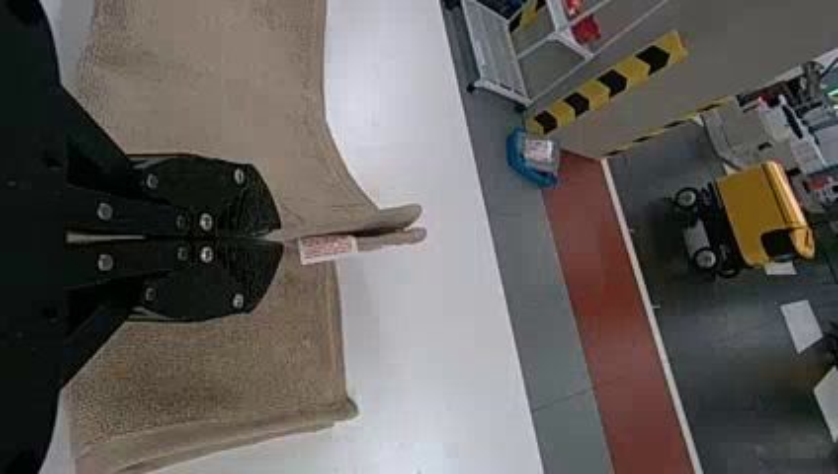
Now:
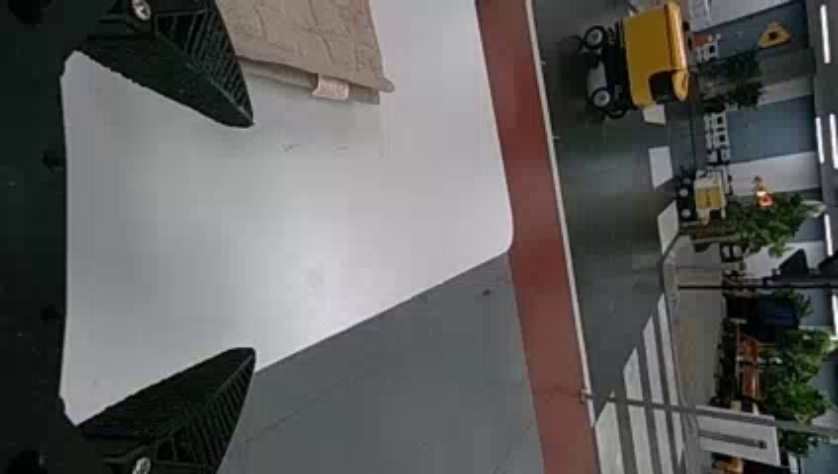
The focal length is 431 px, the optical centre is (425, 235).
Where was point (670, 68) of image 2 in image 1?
[785, 226]
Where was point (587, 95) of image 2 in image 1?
[689, 256]
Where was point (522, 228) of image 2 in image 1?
[625, 419]
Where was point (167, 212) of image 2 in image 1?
out of view
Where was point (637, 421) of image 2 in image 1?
out of view
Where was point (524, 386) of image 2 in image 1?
out of view
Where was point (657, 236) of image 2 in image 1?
[820, 417]
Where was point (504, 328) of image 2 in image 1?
out of view
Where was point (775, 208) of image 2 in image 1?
out of view
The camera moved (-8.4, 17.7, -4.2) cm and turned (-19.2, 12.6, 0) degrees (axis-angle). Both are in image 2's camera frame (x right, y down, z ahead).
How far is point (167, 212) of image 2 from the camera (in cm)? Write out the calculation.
In image 1: out of view, so can't triangulate
Depth ≈ 24.0 cm
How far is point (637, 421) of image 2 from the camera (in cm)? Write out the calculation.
In image 1: out of view, so can't triangulate
Depth ≈ 416.8 cm
